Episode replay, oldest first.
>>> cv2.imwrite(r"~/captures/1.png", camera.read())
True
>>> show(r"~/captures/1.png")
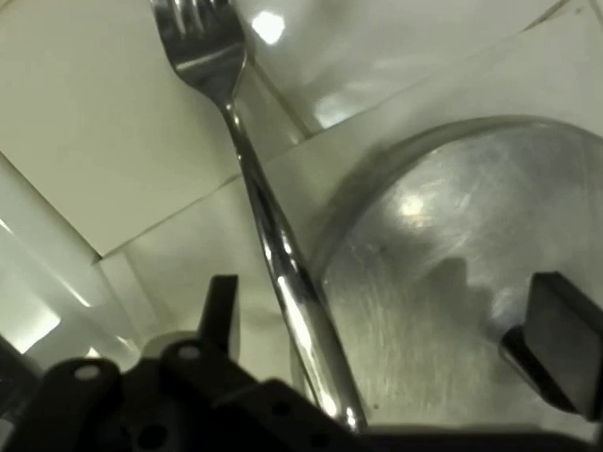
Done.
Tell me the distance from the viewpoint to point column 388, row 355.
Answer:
Point column 388, row 355 sits about 20.3 centimeters away.
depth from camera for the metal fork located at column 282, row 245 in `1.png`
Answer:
Close to 18.7 centimeters.
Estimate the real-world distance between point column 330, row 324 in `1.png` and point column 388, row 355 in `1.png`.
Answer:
I get 2.5 centimeters.
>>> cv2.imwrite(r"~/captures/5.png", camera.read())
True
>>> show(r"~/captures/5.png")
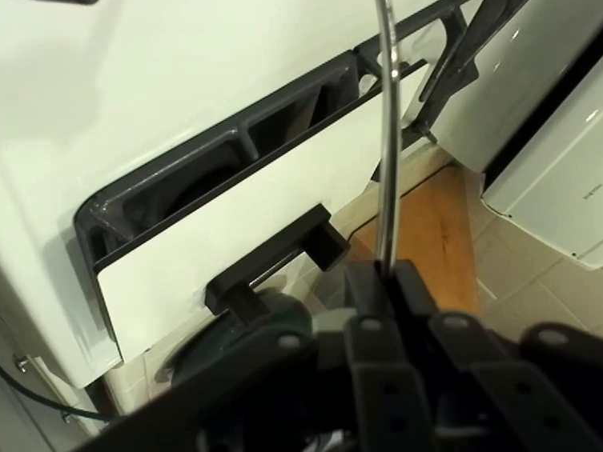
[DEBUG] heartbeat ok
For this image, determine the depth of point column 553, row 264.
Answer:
93.5 centimeters.
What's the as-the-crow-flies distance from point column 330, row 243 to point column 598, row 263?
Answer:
The distance is about 40.0 centimeters.
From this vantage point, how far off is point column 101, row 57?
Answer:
It's roughly 26.2 centimeters from the lens.
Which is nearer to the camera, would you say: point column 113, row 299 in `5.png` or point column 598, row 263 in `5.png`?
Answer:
Point column 113, row 299 in `5.png`, it seems.
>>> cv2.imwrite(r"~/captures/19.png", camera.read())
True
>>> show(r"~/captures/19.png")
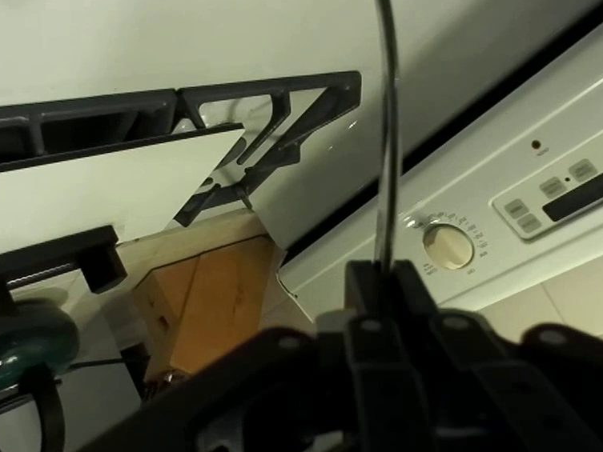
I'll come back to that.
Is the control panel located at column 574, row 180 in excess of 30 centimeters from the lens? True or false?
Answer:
True
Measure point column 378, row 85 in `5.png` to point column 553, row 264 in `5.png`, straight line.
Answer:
That's roughly 59.6 centimeters.
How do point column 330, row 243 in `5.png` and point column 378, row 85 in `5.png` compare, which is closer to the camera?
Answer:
Point column 378, row 85 in `5.png` is nearer the lens.
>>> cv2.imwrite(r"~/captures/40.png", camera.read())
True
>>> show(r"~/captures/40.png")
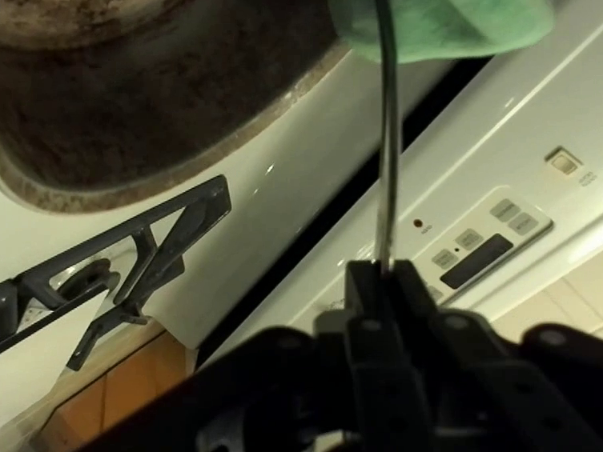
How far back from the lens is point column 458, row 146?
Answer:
44.0 centimeters, roughly.
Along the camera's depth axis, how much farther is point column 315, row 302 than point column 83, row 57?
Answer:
Something like 40.9 centimeters.
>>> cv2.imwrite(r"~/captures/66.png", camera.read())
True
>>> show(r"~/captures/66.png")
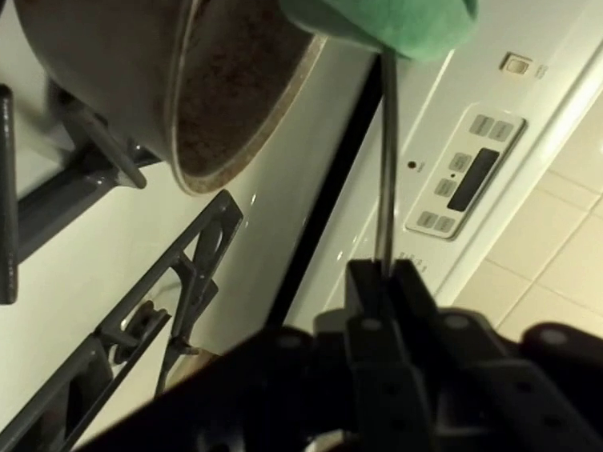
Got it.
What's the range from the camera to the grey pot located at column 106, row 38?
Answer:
Roughly 14.4 centimeters.
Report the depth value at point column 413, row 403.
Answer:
That's 9.4 centimeters.
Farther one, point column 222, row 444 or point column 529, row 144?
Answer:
Point column 529, row 144 is the more distant one.
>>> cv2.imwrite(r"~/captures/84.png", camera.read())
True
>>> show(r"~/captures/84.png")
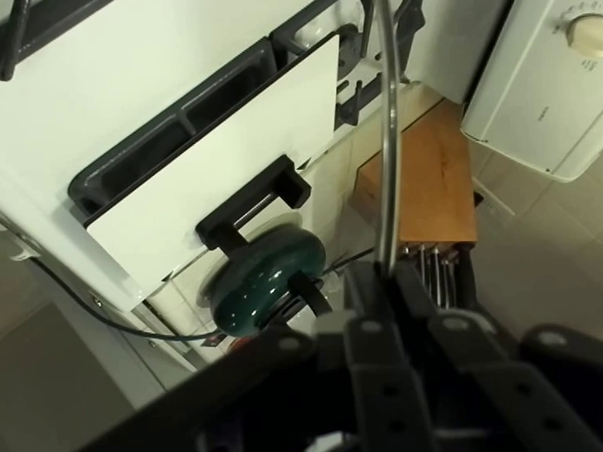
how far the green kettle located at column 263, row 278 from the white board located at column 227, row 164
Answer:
Best guess: 31.5 centimeters.
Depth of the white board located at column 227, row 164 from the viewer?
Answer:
Somewhere near 61.7 centimeters.
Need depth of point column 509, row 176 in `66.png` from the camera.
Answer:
Close to 54.7 centimeters.
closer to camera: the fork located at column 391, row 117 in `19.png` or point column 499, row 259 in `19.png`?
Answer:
The fork located at column 391, row 117 in `19.png` is in front.
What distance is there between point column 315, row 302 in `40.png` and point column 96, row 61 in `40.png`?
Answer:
About 43.4 centimeters, straight-line.
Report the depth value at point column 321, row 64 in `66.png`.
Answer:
Maybe 54.5 centimeters.
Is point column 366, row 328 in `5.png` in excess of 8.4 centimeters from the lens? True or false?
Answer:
True
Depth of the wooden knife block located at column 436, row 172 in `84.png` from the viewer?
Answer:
Approximately 98.5 centimeters.
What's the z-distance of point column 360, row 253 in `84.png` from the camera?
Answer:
Looks like 136.4 centimeters.
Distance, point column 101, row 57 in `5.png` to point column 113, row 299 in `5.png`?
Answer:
Somewhere around 18.7 centimeters.
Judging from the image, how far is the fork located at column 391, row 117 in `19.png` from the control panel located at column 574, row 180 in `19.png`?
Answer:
Best guess: 39.7 centimeters.
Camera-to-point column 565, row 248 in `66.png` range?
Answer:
About 67.8 centimeters.
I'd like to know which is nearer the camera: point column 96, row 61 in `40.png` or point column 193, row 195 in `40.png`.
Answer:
Point column 96, row 61 in `40.png` is closer to the camera.
